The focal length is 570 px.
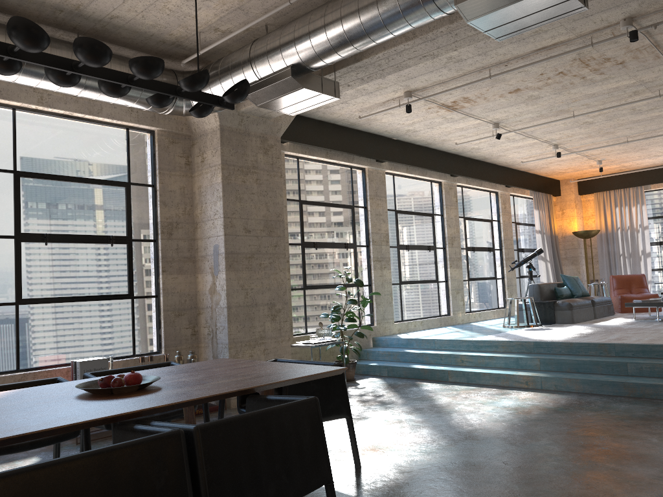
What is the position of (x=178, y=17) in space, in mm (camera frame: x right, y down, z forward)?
(-1399, -2115, 5247)

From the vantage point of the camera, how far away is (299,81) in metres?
5.10

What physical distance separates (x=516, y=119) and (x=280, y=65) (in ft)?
16.0

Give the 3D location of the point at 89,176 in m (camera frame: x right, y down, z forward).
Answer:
(-2.52, -0.75, 5.99)

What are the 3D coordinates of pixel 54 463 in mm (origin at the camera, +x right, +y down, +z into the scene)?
(-906, 703, 1876)

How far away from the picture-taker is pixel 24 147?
554 cm

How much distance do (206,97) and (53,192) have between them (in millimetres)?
2796

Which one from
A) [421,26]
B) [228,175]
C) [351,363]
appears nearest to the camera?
[421,26]

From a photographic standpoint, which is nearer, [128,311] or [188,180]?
[128,311]

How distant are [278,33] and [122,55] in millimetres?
1975

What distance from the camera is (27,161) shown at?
555cm

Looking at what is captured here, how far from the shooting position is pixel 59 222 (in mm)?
5724

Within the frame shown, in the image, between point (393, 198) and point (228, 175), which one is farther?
point (393, 198)

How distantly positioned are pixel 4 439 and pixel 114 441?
50 centimetres

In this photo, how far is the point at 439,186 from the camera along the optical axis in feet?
35.7

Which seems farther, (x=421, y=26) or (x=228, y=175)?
(x=228, y=175)

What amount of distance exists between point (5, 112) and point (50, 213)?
1.02 meters

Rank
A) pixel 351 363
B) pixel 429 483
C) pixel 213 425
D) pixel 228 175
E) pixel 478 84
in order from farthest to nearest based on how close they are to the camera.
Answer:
pixel 351 363 > pixel 478 84 > pixel 228 175 > pixel 429 483 > pixel 213 425

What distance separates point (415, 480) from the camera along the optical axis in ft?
12.0

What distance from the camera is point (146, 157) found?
6.48 m

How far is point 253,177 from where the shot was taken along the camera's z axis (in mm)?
6750

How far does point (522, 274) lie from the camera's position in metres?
13.1

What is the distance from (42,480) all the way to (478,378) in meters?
5.79
